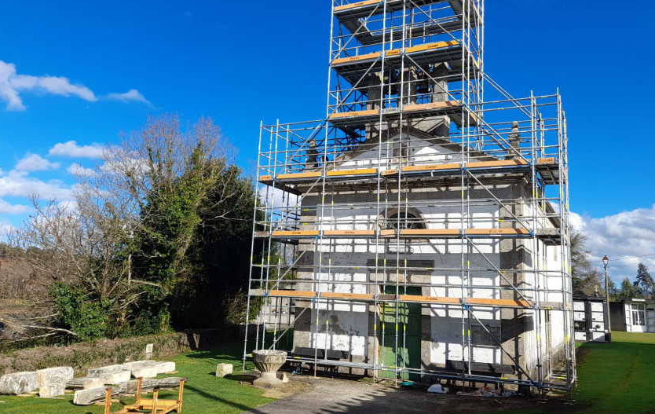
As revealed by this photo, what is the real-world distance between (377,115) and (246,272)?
13134 millimetres

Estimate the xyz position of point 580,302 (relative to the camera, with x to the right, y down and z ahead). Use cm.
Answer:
(1533, 579, 2873)

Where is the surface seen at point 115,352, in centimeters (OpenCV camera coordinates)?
(-732, 501, 1697)

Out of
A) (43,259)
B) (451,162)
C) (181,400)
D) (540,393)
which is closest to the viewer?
(181,400)

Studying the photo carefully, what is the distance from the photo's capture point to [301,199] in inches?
698

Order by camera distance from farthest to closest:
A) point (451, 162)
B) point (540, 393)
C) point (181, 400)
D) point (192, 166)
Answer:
point (192, 166), point (451, 162), point (540, 393), point (181, 400)

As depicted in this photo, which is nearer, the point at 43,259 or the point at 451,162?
the point at 451,162

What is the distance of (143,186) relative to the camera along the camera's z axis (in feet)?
79.0

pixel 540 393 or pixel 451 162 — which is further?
pixel 451 162

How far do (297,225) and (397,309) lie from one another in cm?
508

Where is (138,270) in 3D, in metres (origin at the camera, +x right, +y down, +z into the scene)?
(-8.23, 2.77, 21.35)

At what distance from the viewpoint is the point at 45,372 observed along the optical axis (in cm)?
1297

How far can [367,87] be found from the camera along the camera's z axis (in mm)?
19726

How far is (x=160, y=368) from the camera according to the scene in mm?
15723

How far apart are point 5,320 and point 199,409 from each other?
10810mm

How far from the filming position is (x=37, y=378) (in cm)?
1288

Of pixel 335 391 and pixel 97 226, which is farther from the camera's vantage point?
pixel 97 226

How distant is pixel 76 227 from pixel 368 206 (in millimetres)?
12326

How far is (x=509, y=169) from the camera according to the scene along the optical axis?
1409cm

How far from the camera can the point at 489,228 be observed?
1466 centimetres

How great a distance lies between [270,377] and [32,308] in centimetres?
1140

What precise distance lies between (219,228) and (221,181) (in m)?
2.54

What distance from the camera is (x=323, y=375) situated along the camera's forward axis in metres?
15.9
